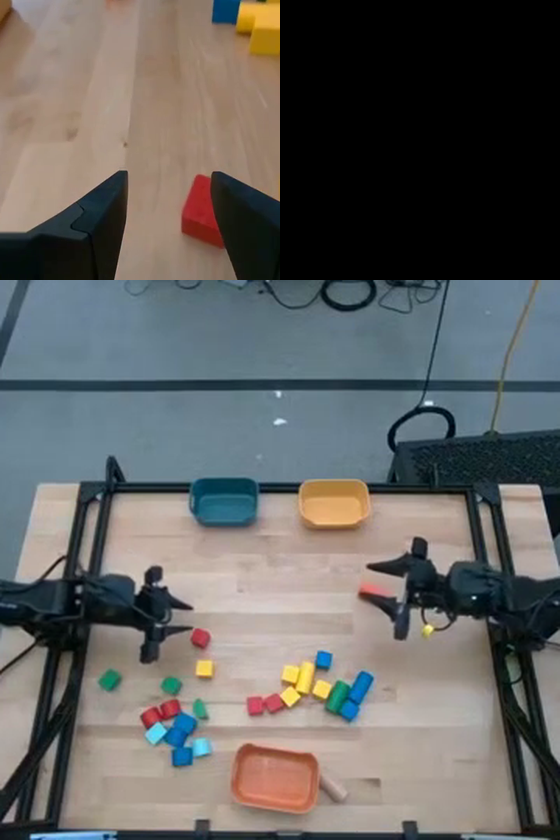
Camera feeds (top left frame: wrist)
Input: To aim the TCP right at the red cube located at (201, 210), is that up or down in the image?
Output: Down, in the camera frame.
Input: For alignment with the red cube located at (201, 210), would you move the gripper left or right?
Output: Pretty sure it's right.
